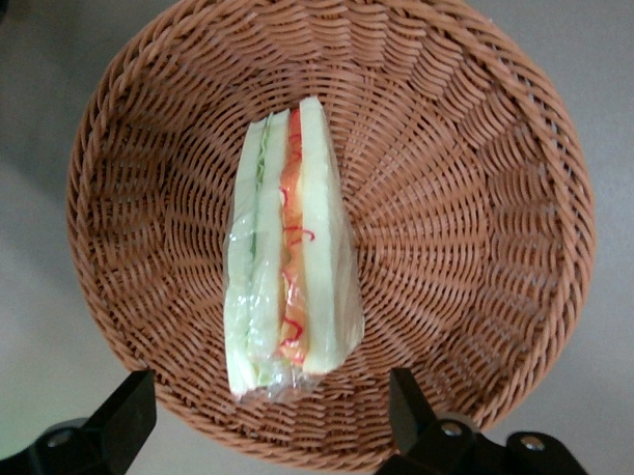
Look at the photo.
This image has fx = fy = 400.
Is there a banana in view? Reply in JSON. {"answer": "no"}
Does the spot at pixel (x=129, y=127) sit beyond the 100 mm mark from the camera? Yes.
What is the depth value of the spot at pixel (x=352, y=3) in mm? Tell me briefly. 189 mm.
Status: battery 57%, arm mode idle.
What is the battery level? The battery is at 57%.
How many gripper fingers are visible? Two fingers
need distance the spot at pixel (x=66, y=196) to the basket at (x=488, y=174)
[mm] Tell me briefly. Around 244 mm, point to point.
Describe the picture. A plastic-wrapped sandwich lies in a round brown wicker basket on a grey surface, with two black gripper fingers at the bottom edge.
